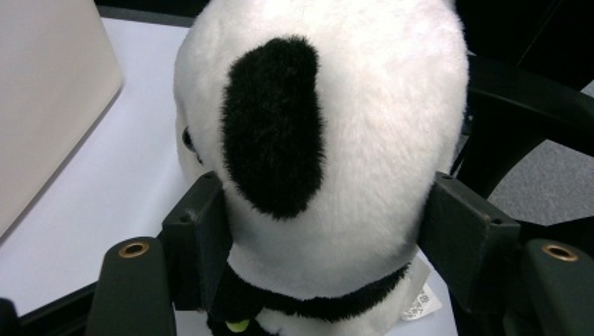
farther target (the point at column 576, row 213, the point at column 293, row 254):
The point at column 576, row 213.
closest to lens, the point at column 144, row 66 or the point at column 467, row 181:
The point at column 144, row 66.
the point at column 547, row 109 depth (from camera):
34.3 centimetres.
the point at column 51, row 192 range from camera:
27.1 centimetres.
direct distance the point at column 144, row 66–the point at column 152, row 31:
7.5 centimetres.
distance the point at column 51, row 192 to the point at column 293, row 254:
28.5 centimetres.
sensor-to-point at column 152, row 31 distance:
41.5 centimetres.
